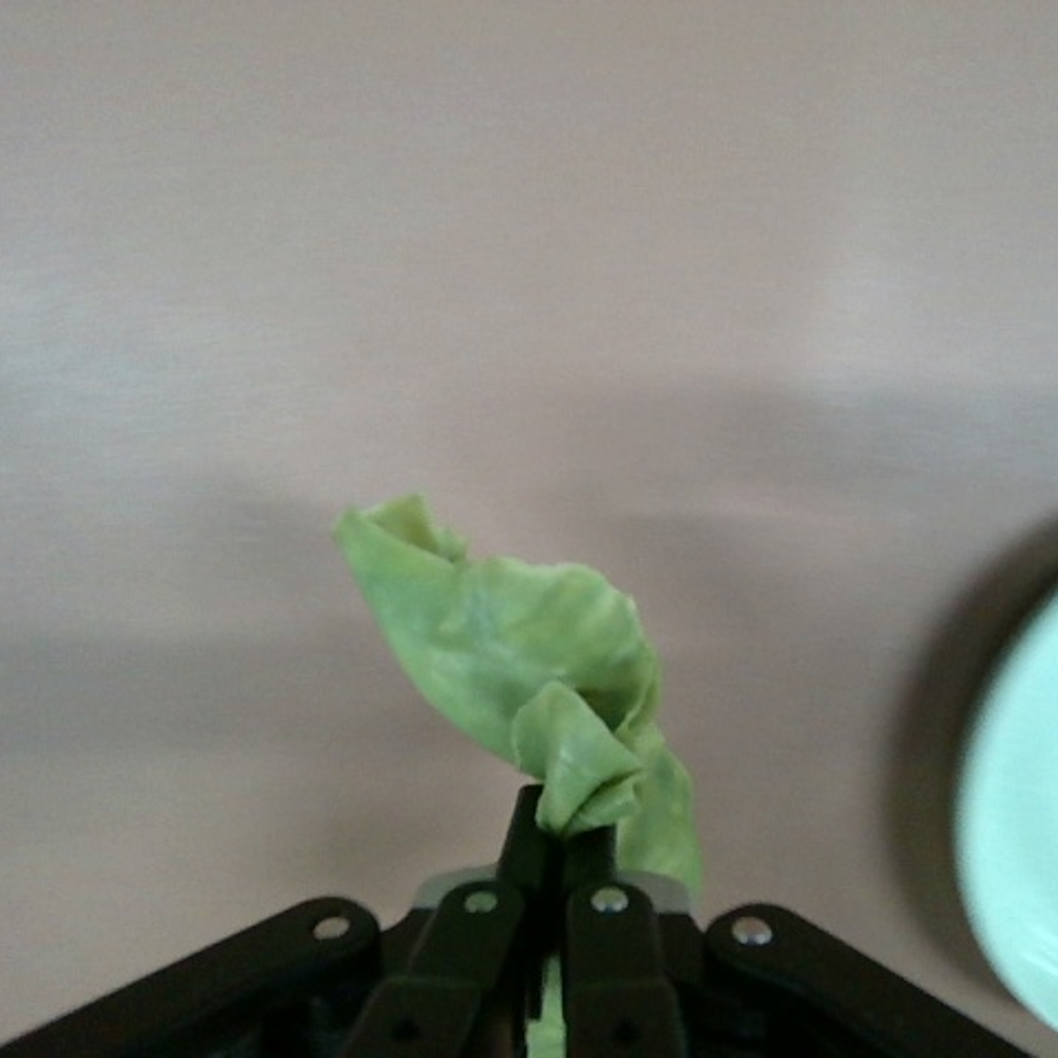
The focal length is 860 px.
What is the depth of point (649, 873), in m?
0.143
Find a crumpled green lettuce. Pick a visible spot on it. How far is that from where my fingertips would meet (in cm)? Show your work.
Where the fingertips would meet: pixel (566, 861), depth ≈ 16.4 cm
Crumpled green lettuce: pixel (508, 657), depth ≈ 14.4 cm
Forward = object depth - fingertip depth = 14.4 - 16.4 = -2.0 cm
Right of the fingertips ≈ -0.8 cm
Down from the fingertips ≈ -4.2 cm
Total distance = √(forward² + right² + down²) = √((-2.0)² + (-0.8)² + (-4.2)²) = 4.7 cm
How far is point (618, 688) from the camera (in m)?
0.148
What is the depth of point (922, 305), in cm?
25.8
